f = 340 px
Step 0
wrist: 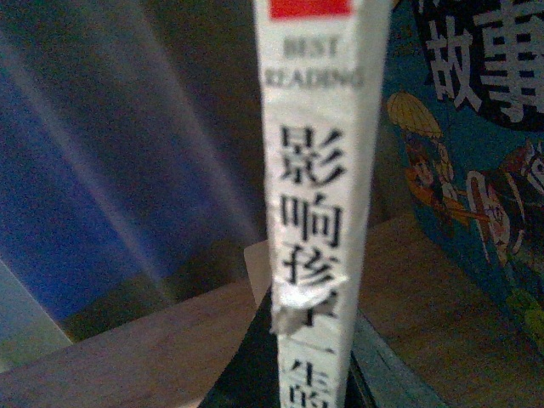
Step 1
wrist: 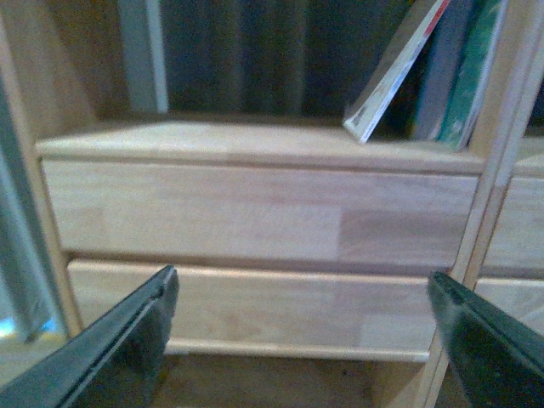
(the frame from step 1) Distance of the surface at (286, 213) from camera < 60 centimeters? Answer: yes
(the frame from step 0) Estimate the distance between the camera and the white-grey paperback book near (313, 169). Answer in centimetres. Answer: 4 centimeters
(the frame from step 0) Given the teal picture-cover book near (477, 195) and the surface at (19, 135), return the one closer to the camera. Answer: the teal picture-cover book near (477, 195)
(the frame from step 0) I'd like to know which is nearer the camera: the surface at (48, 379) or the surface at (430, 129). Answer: the surface at (430, 129)
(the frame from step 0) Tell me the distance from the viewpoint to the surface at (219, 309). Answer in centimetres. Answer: 32 centimeters
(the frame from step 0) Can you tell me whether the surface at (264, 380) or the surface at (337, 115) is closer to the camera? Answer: the surface at (337, 115)
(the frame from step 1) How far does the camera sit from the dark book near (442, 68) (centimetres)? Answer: 45 centimeters
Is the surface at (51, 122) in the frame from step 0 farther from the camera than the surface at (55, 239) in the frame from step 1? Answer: no
